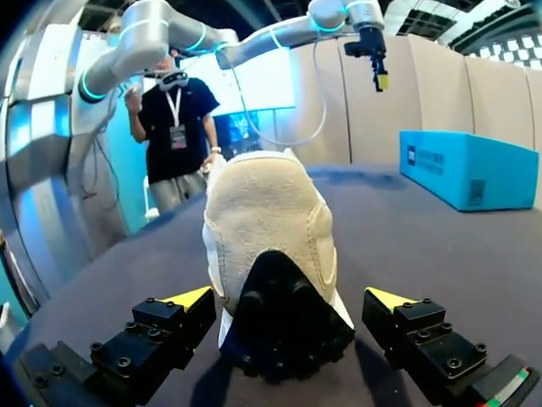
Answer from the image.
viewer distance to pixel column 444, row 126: 1250 millimeters
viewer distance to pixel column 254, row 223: 89 millimeters
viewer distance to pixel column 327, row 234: 98 millimeters
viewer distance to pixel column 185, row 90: 929 millimeters
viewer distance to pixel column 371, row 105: 1497 millimeters
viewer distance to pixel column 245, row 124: 2104 millimeters
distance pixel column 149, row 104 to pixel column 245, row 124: 1326 millimeters
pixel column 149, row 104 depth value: 871 millimeters
